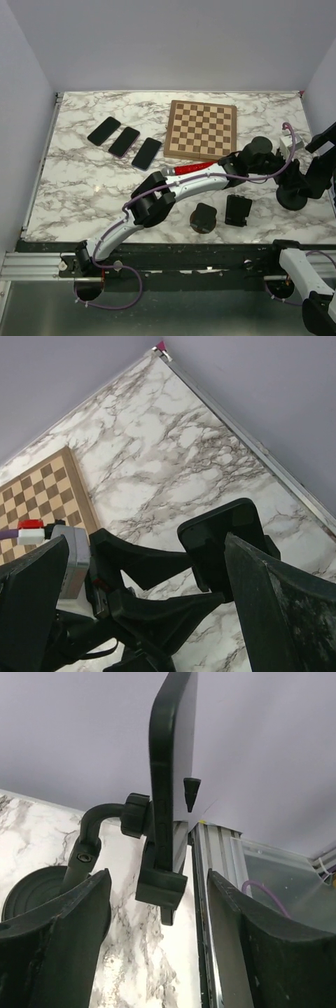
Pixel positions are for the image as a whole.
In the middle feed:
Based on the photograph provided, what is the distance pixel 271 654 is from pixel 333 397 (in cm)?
34.1

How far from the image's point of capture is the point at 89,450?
65.6 cm

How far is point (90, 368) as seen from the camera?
2.203ft

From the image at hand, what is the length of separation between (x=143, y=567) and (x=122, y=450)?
15.38 inches

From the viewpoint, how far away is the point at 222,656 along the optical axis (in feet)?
1.46

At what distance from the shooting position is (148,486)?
580mm

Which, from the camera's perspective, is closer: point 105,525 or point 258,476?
point 258,476

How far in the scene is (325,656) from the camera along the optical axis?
0.211ft

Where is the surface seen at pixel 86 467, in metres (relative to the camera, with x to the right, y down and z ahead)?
(-0.193, -0.085, 0.643)

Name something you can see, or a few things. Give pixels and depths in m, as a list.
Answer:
- phone (221, 528): 0.240 m

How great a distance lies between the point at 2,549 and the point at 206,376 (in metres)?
0.60

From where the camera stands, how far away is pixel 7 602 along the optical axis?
0.284 feet

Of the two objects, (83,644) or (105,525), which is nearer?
(83,644)

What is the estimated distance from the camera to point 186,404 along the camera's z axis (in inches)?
24.50

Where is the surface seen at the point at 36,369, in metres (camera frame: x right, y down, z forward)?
(-0.296, -0.304, 0.603)

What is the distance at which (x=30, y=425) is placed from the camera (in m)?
0.70

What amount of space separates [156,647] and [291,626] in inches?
7.76

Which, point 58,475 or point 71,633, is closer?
point 71,633
